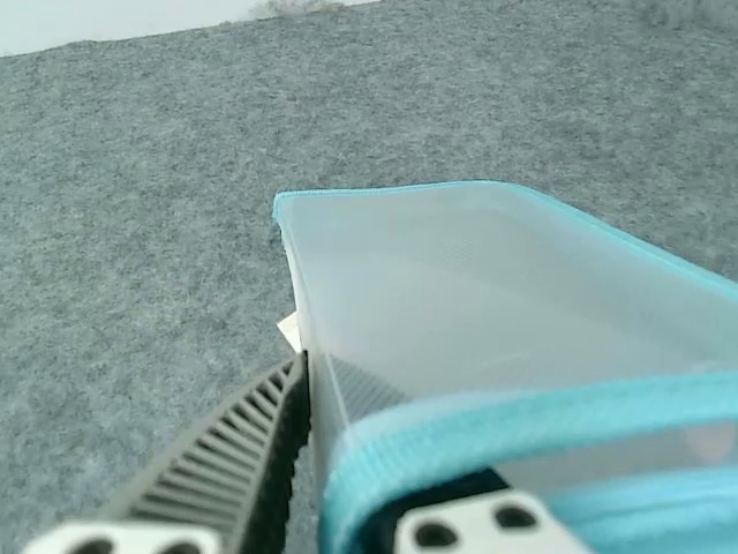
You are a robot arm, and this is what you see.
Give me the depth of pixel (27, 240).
Somewhere near 28.9 centimeters.

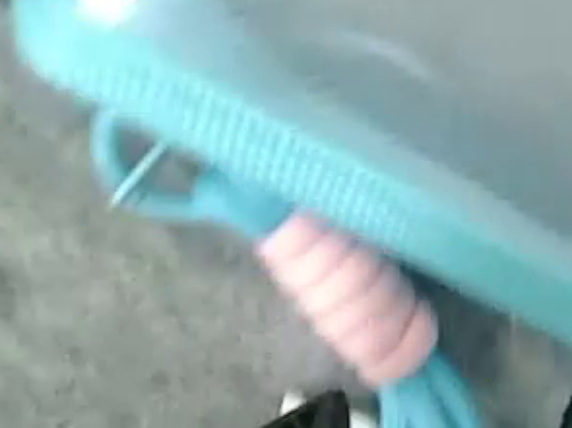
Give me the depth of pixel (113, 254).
Somewhere near 14.9 centimeters.

